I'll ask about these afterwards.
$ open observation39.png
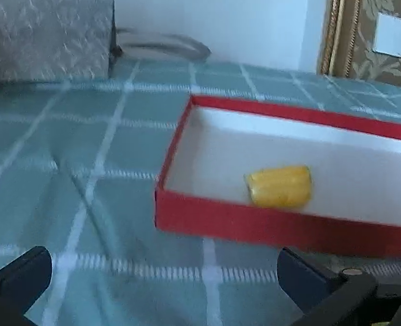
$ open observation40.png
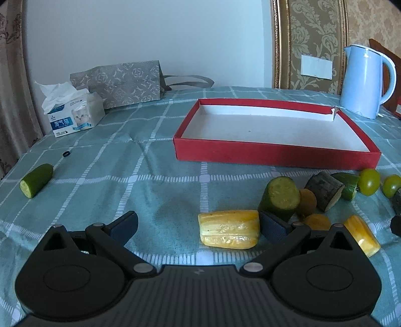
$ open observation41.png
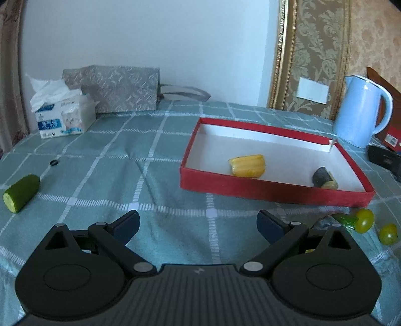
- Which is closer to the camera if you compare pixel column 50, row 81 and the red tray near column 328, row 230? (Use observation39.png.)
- the red tray near column 328, row 230
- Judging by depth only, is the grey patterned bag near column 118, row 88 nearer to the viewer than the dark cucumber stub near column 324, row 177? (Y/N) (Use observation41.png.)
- N
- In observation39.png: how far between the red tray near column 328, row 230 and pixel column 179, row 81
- around 0.358 m
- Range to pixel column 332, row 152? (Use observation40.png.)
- around 0.196 m
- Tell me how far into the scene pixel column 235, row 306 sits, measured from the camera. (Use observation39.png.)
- around 0.198 m
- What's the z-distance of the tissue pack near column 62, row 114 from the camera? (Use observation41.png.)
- around 0.315 m
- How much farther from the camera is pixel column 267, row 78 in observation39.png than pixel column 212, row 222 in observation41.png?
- 0.383 m
